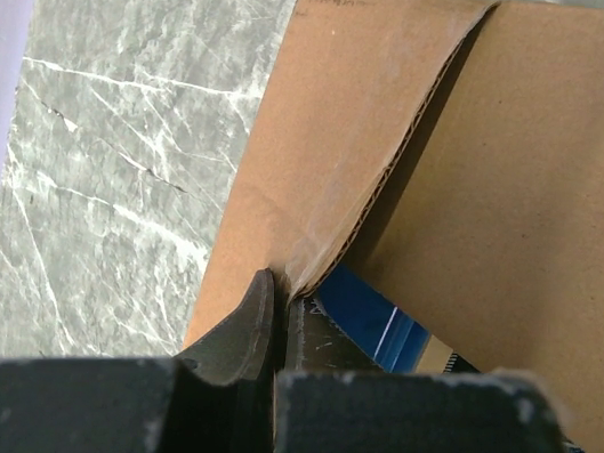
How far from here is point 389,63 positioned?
0.127 metres

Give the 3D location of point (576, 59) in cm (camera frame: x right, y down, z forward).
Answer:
(6.4, -3.9, 10.2)

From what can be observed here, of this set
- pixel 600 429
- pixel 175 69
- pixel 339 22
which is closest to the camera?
pixel 600 429

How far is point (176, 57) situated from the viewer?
32.1 cm

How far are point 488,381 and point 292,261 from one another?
10.6 centimetres

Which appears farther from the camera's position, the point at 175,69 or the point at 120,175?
the point at 120,175

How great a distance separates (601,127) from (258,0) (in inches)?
9.45

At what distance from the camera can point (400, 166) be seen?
128 millimetres

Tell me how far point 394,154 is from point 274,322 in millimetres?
56

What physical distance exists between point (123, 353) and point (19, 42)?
30.1cm

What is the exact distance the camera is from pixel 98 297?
0.384 meters

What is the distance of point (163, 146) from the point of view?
33.3cm

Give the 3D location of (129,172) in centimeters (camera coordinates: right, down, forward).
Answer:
(-13.6, -4.2, 35.4)

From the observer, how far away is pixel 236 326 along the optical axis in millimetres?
96

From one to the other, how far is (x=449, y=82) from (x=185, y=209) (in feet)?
0.798

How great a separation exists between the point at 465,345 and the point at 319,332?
46 mm

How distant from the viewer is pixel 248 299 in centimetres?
11.5

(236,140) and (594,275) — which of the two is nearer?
(594,275)

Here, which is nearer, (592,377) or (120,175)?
(592,377)

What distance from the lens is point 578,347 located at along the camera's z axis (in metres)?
0.099

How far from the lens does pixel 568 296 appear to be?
100 mm

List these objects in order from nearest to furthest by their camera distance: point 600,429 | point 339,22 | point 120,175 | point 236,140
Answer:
point 600,429 → point 339,22 → point 236,140 → point 120,175

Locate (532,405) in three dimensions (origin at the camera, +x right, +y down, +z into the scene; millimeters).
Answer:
(17, 13, 32)
